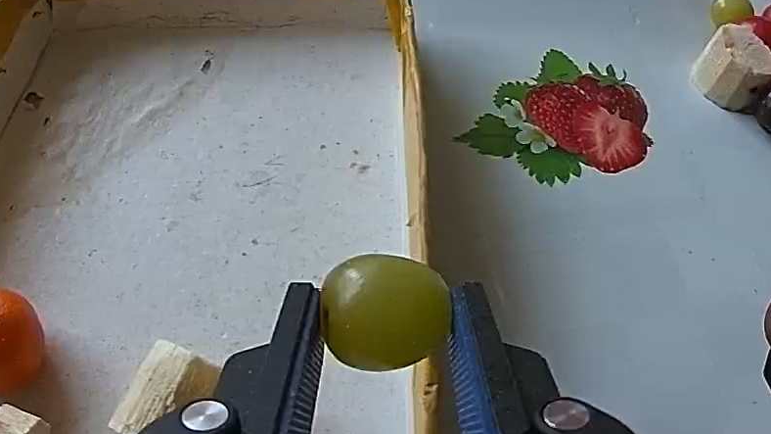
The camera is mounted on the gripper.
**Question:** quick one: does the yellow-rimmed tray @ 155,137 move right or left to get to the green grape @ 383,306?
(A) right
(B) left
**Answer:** A

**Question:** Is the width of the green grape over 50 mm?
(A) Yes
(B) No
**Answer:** B

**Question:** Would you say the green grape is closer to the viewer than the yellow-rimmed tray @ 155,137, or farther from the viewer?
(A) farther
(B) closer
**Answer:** B

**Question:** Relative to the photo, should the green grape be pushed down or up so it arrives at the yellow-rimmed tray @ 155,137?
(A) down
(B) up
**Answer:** B

